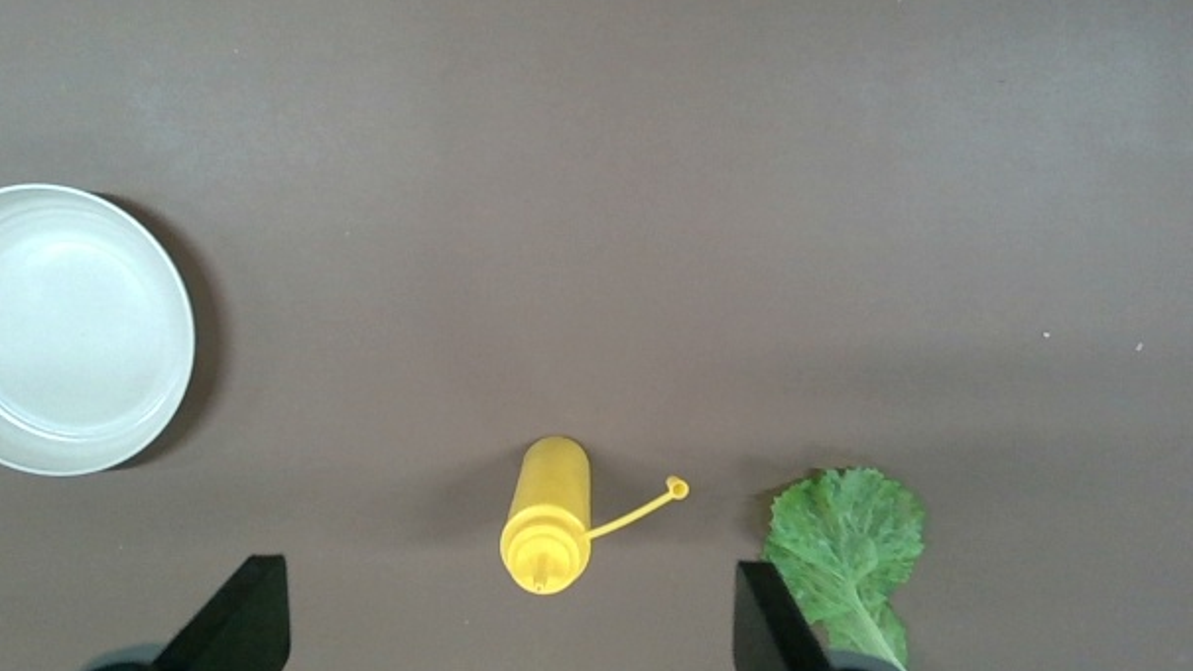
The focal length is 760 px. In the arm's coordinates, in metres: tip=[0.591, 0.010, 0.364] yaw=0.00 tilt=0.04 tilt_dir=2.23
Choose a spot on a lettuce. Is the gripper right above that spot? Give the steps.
Lettuce: pixel (845, 542)
Going straight down, the gripper lands at: (560, 342)
Error right in the picture ≈ 0.193 m
Error up in the picture ≈ -0.138 m
Picture right, in the arm's axes = (cos(yaw), sin(yaw)) = (cos(0.00), sin(0.00)) = (1.000, 0.000)
Picture up, in the arm's axes = (-sin(yaw), cos(yaw)) = (0.000, 1.000)
Move = error right × picture right + error up × picture up = 0.193 × (1.000, 0.000) + (-0.138) × (0.000, 1.000) = (0.193, -0.138) m
Target = tip + move = (0.591, 0.010) + (0.193, -0.138) = (0.784, -0.128) m
Length of the move = √(0.193² + (-0.138)²) = 0.237 m
Lined up (within 0.02 m)? 0.237 ≥ 0.02, so no
